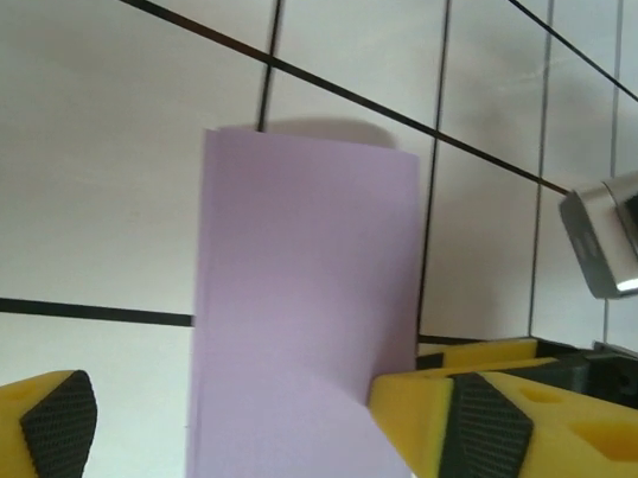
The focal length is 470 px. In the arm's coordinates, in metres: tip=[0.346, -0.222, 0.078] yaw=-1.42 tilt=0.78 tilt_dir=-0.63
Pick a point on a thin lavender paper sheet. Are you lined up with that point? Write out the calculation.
Thin lavender paper sheet: pixel (311, 234)
Where the gripper would land if lowered straight down: (152, 340)
Gap right in the picture ≈ 0.064 m
Gap up in the picture ≈ 0.036 m
Picture right, in the arm's axes = (cos(yaw), sin(yaw)) = (cos(-1.42), sin(-1.42)) = (0.150, -0.989)
Picture up, in the arm's axes = (-sin(yaw), cos(yaw)) = (0.989, 0.150)
Move = gap right × picture right + gap up × picture up = 0.064 × (0.150, -0.989) + 0.036 × (0.989, 0.150) = (0.045, -0.058) m
Goal = tip + move = (0.346, -0.222) + (0.045, -0.058) = (0.391, -0.280) m
Length of the move = √(0.045² + (-0.058)²) = 0.073 m
Lined up (within 0.02 m)? 0.073 ≥ 0.02, so no
